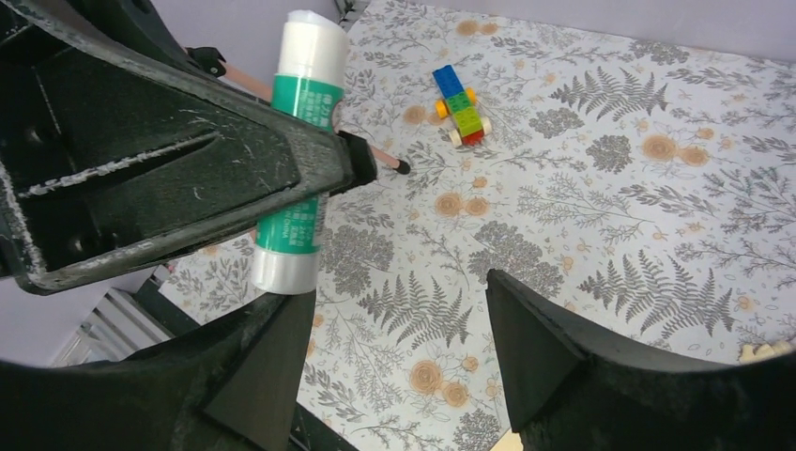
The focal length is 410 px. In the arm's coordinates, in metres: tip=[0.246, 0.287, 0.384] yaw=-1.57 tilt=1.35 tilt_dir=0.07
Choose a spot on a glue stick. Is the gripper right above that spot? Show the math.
Glue stick: at (308, 80)
Spot straight below the gripper: (496, 384)
Error right in the picture: about -0.004 m
Error up in the picture: about 0.033 m
Picture right, in the arm's axes = (cos(yaw), sin(yaw)) = (cos(-1.57), sin(-1.57)) = (0.001, -1.000)
Picture up, in the arm's axes = (-sin(yaw), cos(yaw)) = (1.000, 0.001)
Move = error right * picture right + error up * picture up = -0.004 * (0.001, -1.000) + 0.033 * (1.000, 0.001) = (0.033, 0.004) m
Target = tip + move = (0.246, 0.287) + (0.033, 0.004) = (0.279, 0.291) m
Length of the move = sqrt(0.033^2 + 0.004^2) = 0.033 m
Lined up (within 0.02 m)? 0.033 >= 0.02, so no
